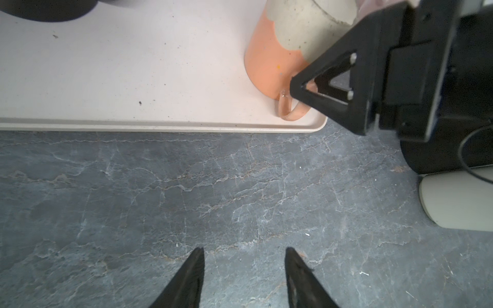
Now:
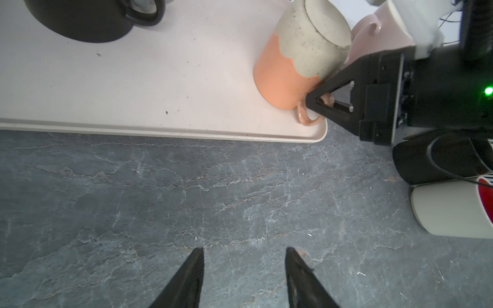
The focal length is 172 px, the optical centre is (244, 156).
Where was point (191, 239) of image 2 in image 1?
[171, 247]
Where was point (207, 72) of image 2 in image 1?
[188, 54]
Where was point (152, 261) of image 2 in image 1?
[125, 273]
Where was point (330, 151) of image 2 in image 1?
[330, 141]
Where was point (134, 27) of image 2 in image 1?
[99, 3]
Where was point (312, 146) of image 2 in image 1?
[311, 135]
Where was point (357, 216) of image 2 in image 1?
[360, 211]
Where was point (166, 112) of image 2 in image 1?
[140, 103]
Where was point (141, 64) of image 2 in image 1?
[108, 47]
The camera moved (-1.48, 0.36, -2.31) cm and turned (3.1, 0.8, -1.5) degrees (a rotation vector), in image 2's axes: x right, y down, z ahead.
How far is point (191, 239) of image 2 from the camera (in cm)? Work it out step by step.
Same point in image 1: (171, 247)
Lens distortion: small, but non-square pixels can throw off triangulation
Depth ≈ 16.2 cm
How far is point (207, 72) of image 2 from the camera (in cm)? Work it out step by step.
Same point in image 1: (188, 54)
Lens distortion: small, but non-square pixels can throw off triangulation
Depth ≈ 21.8 cm
